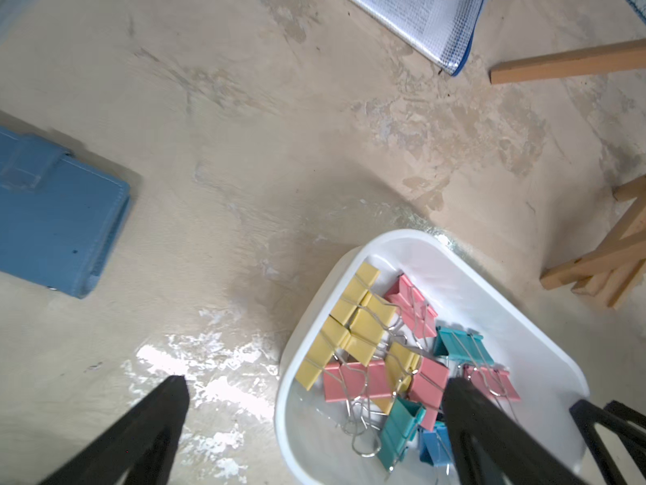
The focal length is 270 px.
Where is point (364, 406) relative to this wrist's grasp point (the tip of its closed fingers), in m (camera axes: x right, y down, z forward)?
(0.035, 0.077, 0.128)

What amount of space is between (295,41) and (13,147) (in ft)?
0.669

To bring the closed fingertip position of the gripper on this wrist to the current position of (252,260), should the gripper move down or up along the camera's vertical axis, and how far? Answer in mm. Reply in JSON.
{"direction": "up", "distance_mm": 35}

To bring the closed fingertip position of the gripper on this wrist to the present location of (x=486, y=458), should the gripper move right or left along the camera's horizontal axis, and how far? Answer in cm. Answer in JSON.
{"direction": "right", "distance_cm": 4.7}

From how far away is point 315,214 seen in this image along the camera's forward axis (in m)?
0.227

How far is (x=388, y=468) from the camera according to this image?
0.712ft

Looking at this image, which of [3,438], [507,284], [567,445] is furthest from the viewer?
[507,284]

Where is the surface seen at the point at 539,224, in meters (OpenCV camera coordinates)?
(0.236, -0.018, 0.299)

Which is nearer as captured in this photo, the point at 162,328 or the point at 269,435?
the point at 162,328

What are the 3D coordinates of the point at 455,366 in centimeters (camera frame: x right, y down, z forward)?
(11.7, 10.2, 24.4)

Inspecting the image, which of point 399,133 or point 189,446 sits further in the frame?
point 399,133

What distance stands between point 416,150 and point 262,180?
147 millimetres

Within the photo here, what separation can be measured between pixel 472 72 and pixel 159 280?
340 mm

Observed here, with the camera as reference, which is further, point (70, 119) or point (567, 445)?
point (567, 445)

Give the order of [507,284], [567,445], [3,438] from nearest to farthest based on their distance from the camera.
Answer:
1. [3,438]
2. [567,445]
3. [507,284]

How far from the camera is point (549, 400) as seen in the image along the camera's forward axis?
24.2 centimetres

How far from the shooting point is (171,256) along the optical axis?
0.196 metres

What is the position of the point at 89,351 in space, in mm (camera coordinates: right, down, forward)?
(-157, 68, 181)

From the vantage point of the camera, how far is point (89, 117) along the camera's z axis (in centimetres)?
18.2

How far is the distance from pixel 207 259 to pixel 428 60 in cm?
26.5

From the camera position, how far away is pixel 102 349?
183 millimetres

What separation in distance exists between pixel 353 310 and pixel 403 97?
0.618 ft

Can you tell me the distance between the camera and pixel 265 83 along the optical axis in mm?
216

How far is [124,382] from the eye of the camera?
0.613 feet

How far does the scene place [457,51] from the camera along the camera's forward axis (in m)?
0.253

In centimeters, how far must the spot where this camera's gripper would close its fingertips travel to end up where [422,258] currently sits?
13.8

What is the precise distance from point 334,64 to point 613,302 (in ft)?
1.032
